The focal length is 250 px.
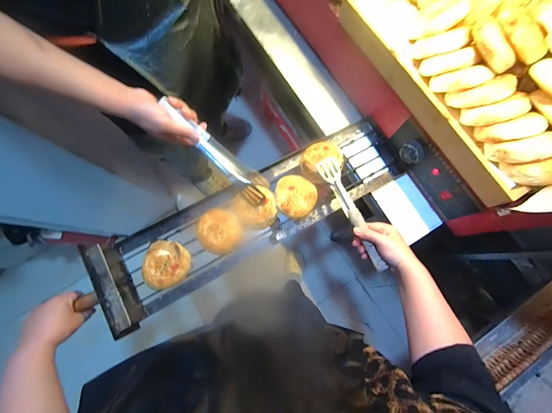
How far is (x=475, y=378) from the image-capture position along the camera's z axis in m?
0.319

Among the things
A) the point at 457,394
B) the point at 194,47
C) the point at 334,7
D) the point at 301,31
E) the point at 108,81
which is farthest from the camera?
the point at 301,31

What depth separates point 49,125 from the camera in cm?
71.3

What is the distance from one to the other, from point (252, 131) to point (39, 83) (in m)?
1.256

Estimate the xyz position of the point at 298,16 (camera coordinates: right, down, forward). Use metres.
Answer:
(0.064, -0.543, 0.700)

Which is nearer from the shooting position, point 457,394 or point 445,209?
point 457,394

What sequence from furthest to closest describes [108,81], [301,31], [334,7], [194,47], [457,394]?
[301,31], [334,7], [194,47], [108,81], [457,394]

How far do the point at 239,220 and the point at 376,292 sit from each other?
109.8cm

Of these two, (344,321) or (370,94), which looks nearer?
(370,94)

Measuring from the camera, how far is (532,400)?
1.618ft

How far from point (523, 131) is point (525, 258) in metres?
0.827

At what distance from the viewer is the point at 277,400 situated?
210 mm

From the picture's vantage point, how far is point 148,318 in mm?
1179

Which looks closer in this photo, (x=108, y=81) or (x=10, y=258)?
(x=108, y=81)

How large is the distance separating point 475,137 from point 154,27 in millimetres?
619

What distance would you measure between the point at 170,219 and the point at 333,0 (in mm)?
627

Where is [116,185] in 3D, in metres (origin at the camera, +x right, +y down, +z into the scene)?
(-0.687, -0.090, 1.063)

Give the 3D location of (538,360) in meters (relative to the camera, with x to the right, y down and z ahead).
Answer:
(0.548, 0.321, 0.513)

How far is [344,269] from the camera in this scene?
1.396 metres

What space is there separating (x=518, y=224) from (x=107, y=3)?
0.776m

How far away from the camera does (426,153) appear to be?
1.778ft

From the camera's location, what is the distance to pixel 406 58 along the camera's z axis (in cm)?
52.9

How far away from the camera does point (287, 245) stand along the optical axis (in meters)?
1.354
